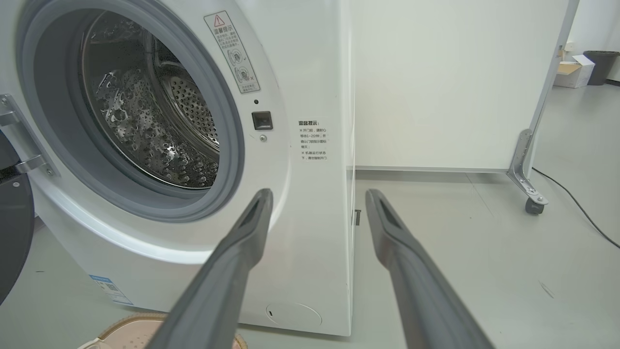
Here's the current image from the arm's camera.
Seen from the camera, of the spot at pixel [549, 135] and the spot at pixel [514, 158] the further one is the spot at pixel [549, 135].
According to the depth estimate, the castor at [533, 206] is 0.73 m from the camera.
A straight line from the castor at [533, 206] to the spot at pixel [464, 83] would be 0.45 m long.
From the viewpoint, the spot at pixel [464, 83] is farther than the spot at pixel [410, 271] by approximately 0.67 m.
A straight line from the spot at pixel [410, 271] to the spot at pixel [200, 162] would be 0.67 m long.
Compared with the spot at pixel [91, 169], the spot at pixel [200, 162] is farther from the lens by 0.26 m.
